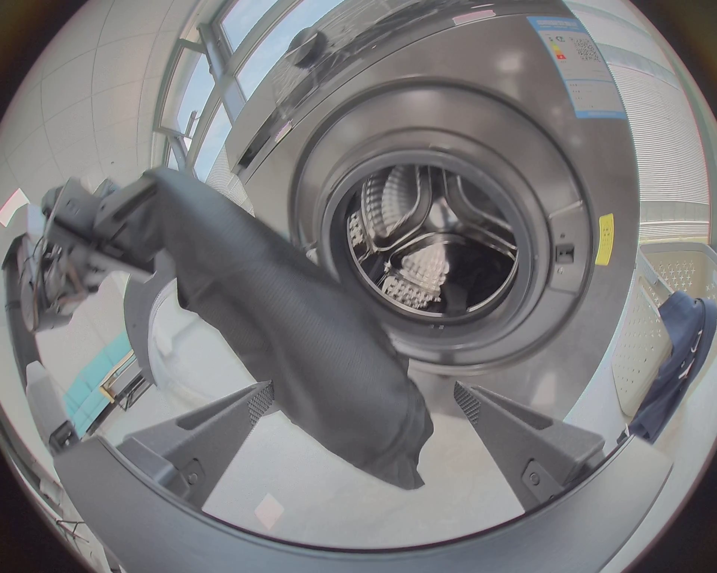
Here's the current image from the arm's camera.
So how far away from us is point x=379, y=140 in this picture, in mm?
190 mm

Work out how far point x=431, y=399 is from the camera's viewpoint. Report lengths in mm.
433 mm

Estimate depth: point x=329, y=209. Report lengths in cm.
27.8 cm

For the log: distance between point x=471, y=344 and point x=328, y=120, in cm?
38.5 cm

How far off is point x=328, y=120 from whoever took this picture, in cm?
19.5 cm

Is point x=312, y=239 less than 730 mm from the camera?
Yes

